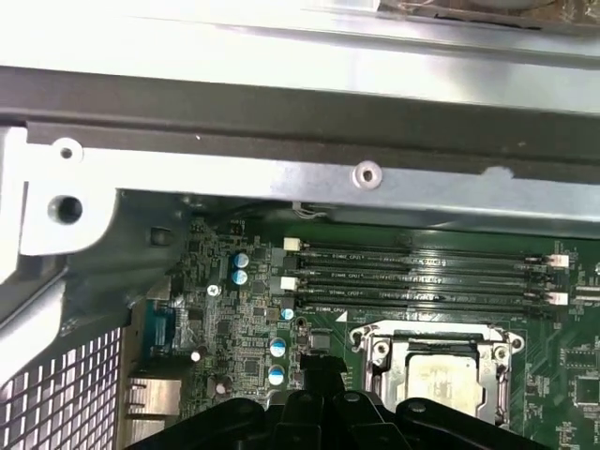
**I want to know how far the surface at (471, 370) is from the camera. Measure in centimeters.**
20.8 centimeters.

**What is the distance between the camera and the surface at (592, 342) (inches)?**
8.7 inches.

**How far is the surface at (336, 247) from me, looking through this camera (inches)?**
8.4 inches.

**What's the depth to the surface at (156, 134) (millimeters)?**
62 millimeters.

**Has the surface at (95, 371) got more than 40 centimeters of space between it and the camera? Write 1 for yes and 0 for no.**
0

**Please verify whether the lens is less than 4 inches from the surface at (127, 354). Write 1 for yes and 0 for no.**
0

